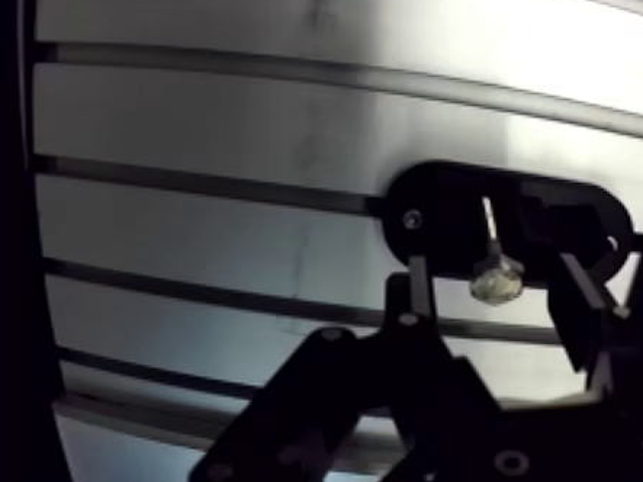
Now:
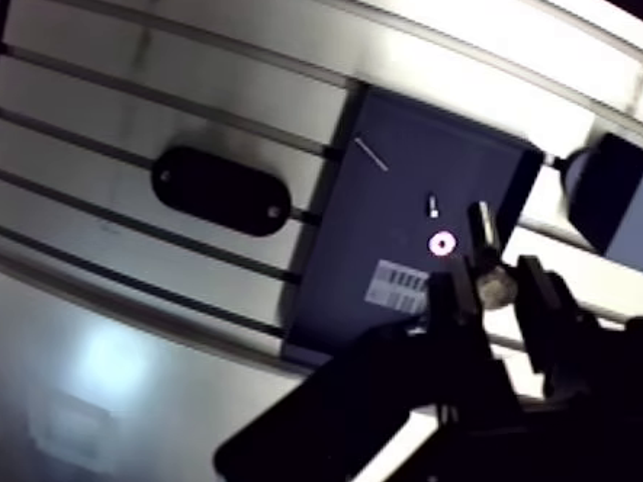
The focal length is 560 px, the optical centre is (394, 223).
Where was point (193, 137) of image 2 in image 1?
[447, 142]
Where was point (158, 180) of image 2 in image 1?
[399, 231]
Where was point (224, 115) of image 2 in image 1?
[494, 95]
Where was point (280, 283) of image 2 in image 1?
hidden
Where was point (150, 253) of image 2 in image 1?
hidden
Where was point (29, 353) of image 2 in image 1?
out of view
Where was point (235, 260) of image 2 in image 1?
[530, 336]
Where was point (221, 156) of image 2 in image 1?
[501, 167]
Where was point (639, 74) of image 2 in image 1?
out of view
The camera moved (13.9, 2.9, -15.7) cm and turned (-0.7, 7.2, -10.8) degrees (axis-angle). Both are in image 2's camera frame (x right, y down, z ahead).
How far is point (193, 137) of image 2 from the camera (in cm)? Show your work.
In image 1: (447, 142)
Lens distortion: too large to triangulate
Depth by eye ≈ 37.0 cm
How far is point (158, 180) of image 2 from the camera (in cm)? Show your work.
In image 1: (399, 231)
Lens distortion: too large to triangulate
Depth by eye ≈ 36.4 cm
